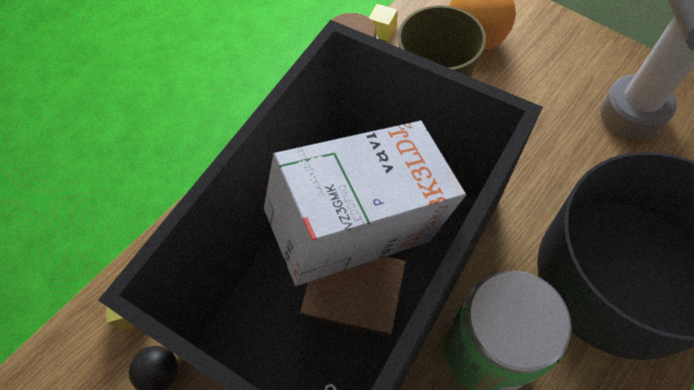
<question>Depth reading at the block seen at (x=384, y=21), in millimeters? Answer in a sentence.</question>
<answer>I'd estimate 656 millimetres.</answer>
<question>How far back from the lens is the jar seen at (x=507, y=332), in millimeters? Answer in a sentence.</question>
<answer>The camera is 374 millimetres from the jar seen at (x=507, y=332).</answer>
<question>Where along the depth axis is the box seen at (x=358, y=199), counting from the camera, in millimeters? Tell me briefly.</question>
<answer>Roughly 337 millimetres from the viewpoint.</answer>
